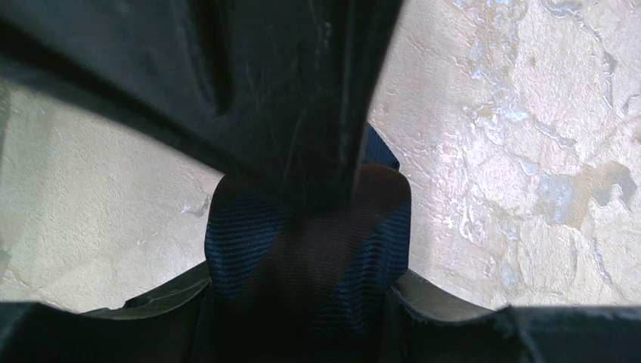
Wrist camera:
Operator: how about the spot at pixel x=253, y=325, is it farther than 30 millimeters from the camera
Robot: yep
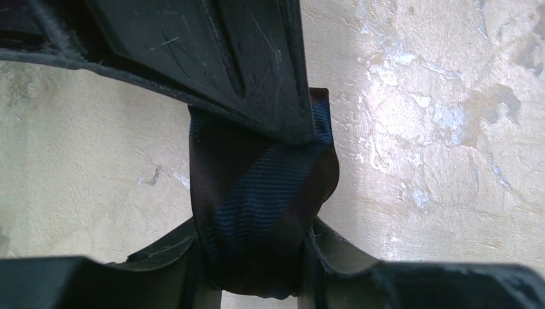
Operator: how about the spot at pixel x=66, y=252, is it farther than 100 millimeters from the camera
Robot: yep
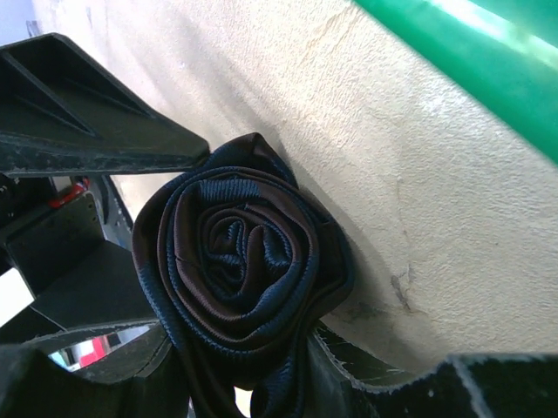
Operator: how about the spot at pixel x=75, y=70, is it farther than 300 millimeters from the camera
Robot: nope
